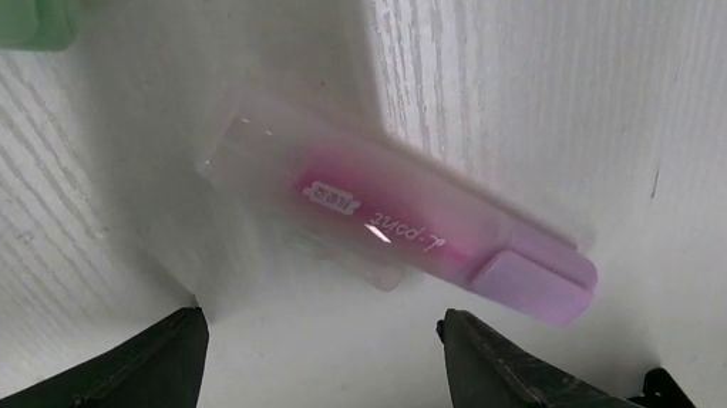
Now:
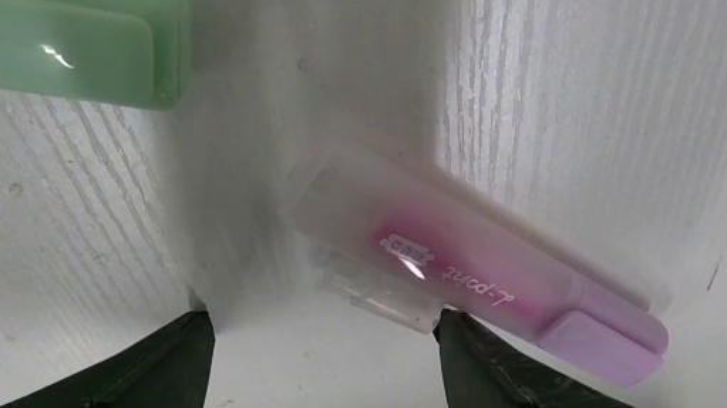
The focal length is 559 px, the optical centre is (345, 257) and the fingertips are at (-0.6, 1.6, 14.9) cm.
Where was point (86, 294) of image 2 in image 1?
[16, 281]
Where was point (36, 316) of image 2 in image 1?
out of view
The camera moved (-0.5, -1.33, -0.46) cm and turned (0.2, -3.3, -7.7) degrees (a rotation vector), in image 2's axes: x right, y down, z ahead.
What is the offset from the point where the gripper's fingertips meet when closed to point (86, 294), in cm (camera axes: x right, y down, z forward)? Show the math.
In image 1: (16, 281)
Lens distortion: small
Without the rotation = (16, 281) rotated by (-0.2, 3.3, 7.7) degrees = (58, 241)
Parallax in y = 241 − 294 = -53 px
Pixels from centre = 241 − 257 = -16 px
Depth = (focal length × move down − pixels from centre × move ahead) ÷ parallax = (559 × (-1.33) − (-16) × (-0.46)) ÷ (-53) = (-743.47 − 7.36) ÷ (-53) = -750.83 ÷ (-53) = 14.2 cm
Right of the camera = (x − centre x) × depth ÷ focal length = (86 − 345) × 14.2 ÷ 559 = -6.6 cm
Down from the camera = (y − centre y) × depth ÷ focal length = (294 − 257) × 14.2 ÷ 559 = 0.9 cm
From the fingertips = (right, down, depth) − fingertips = (-6.6, 0.9, 14.2) − (-0.6, 1.6, 14.9) = (-6.0, -0.7, -0.7) cm
Between the fingers? no
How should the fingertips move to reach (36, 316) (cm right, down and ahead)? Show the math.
In image 1: out of view, so can't triangulate
Depth by eye ≈ 14.3 cm
Right of the camera = (x − centre x) × depth ÷ focal length = (36 − 345) × 14.3 ÷ 559 = -7.9 cm
Down from the camera = (y − centre y) × depth ÷ focal length = (316 − 257) × 14.3 ÷ 559 = 1.5 cm
From the fingertips = (right, down, depth) − fingertips = (-7.9, 1.5, 14.3) − (-0.6, 1.6, 14.9) = (-7.3, -0.1, -0.6) cm
Between the fingers? no
